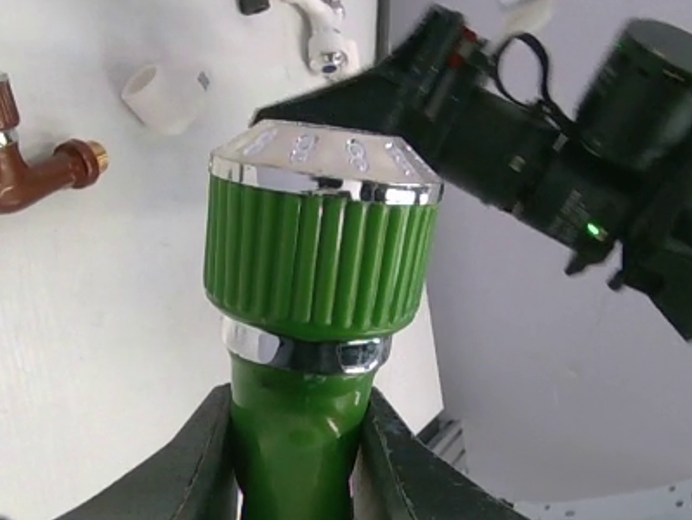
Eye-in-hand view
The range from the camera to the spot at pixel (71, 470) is 36.3 centimeters.
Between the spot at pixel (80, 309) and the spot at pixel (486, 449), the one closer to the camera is the spot at pixel (80, 309).
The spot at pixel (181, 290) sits 47.1 centimeters from the camera.
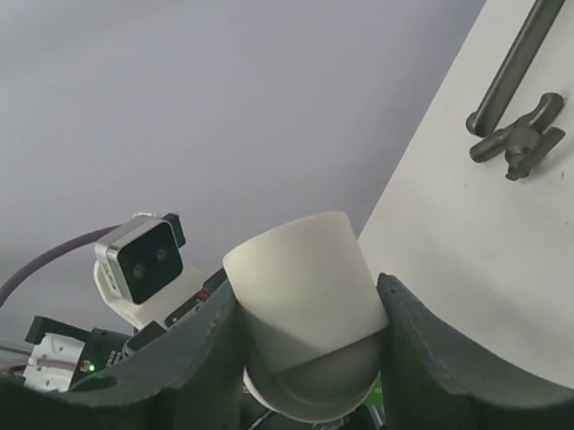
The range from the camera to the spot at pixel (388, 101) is 74.1 centimeters.
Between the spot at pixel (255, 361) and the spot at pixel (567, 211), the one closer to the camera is the spot at pixel (255, 361).
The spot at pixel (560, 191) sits 40.4 centimeters from the camera.
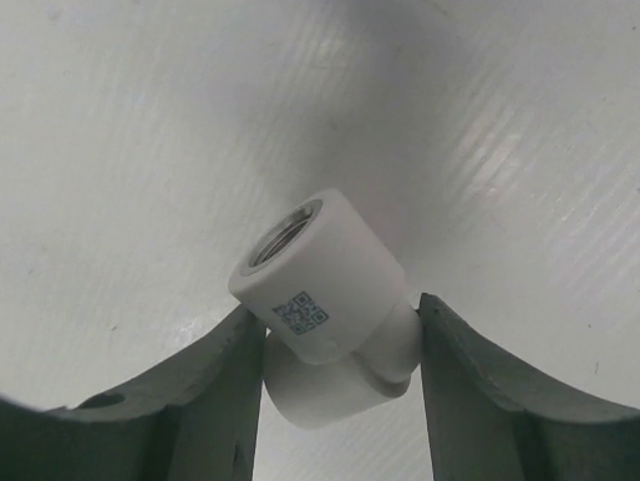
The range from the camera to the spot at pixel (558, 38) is 13.1 centimeters.
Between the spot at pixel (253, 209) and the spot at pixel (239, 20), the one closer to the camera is the spot at pixel (239, 20).
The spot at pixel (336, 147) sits 15.0 centimeters from the camera.
